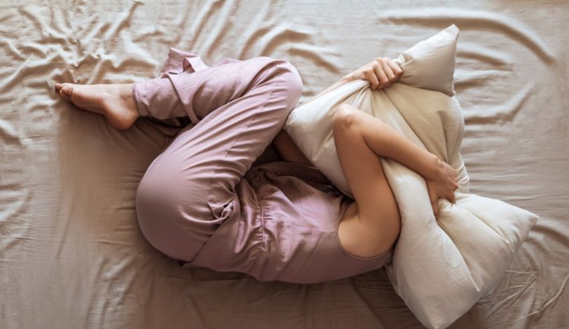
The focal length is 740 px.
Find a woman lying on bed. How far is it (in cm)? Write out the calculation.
Pixel: (263, 195)
Endpoints: (59, 92), (454, 199)
Size in pixels = sqrt((454 - 59)**2 + (199 - 92)**2) = 409 px
True size ~ 103.0 cm
Distance from the camera = focal length * true size / size in pixels = 740 * 103.0 / 409 = 186.4 cm
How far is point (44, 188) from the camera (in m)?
1.904
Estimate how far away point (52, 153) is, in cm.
192.0
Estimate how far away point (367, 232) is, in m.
1.839
